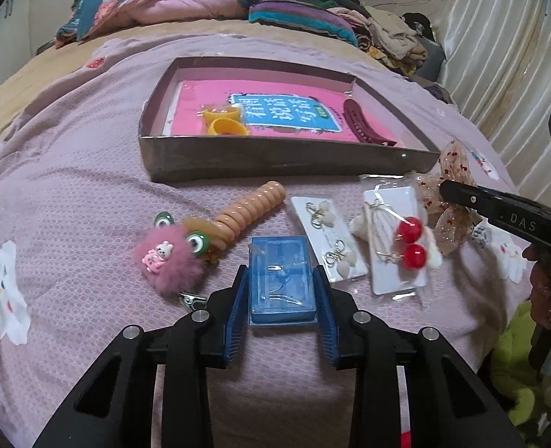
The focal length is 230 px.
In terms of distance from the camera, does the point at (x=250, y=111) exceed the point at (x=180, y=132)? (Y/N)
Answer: Y
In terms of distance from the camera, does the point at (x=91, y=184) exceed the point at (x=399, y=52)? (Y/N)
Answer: N
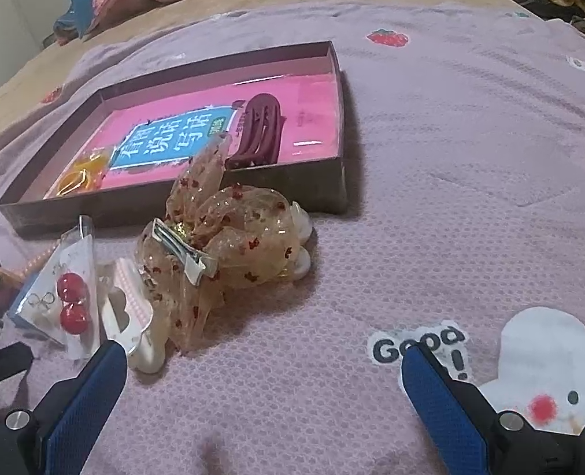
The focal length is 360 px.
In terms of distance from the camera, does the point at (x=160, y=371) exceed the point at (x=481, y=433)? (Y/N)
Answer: Y
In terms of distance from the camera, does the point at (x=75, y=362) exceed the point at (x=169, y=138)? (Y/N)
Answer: N
